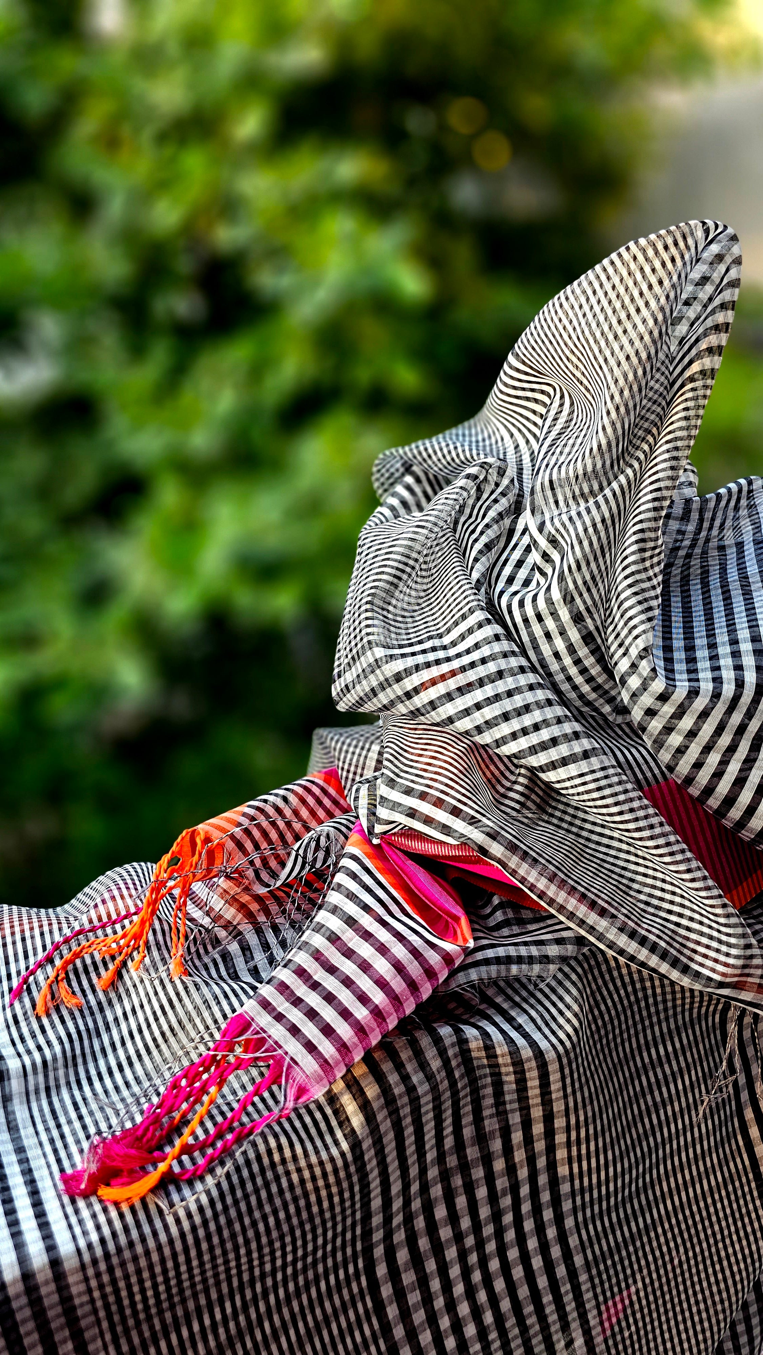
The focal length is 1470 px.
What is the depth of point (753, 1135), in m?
0.477
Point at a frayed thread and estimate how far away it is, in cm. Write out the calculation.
Location: (172, 1107)
Edges: (67, 1194), (278, 1053)
Apparent size = sqrt((278 - 67)^2 + (1194 - 1053)^2) = 254 px
Actual size ≈ 7.4 cm
Distance = focal length * actual size / apparent size = 1470 * 7.4 / 254 = 42.8 cm
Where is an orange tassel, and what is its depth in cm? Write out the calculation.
Location: (137, 931)
Edges: (45, 1015), (220, 835)
Apparent size = sqrt((220 - 45)^2 + (1015 - 835)^2) = 251 px
Actual size ≈ 8.7 cm
Distance = focal length * actual size / apparent size = 1470 * 8.7 / 251 = 51.0 cm
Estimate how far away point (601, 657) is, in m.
0.458
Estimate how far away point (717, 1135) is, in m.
0.473
